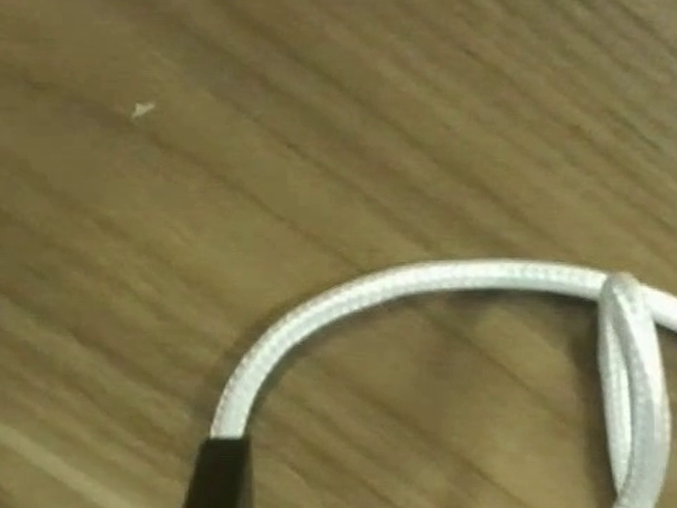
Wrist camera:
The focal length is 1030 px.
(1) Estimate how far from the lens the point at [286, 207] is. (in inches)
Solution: 8.0 inches
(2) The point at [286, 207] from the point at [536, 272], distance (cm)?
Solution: 5.1 centimetres
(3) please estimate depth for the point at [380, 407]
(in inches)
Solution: 8.5 inches
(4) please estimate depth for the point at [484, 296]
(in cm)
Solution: 20.9 centimetres
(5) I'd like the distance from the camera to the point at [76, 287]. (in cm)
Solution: 20.7 centimetres
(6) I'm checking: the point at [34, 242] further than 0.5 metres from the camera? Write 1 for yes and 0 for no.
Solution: 0
